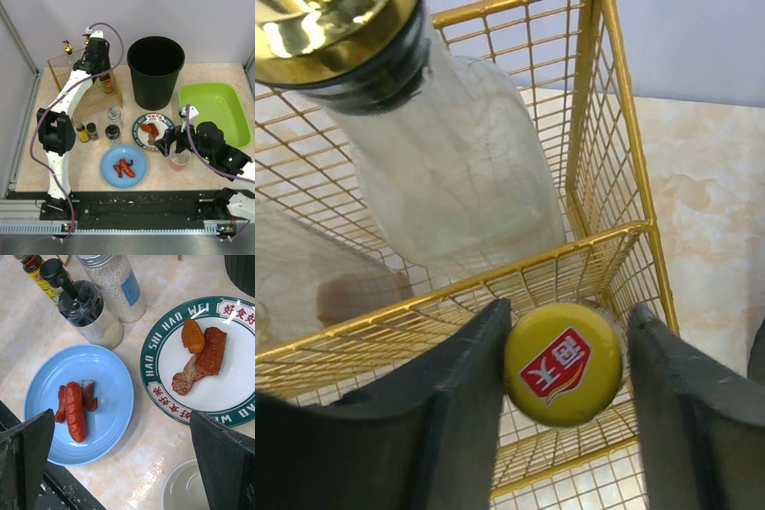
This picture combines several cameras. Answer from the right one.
<question>Check whether the gold cap at (320, 39) lies right of the TCP.
1: Yes
2: No</question>
<answer>2</answer>
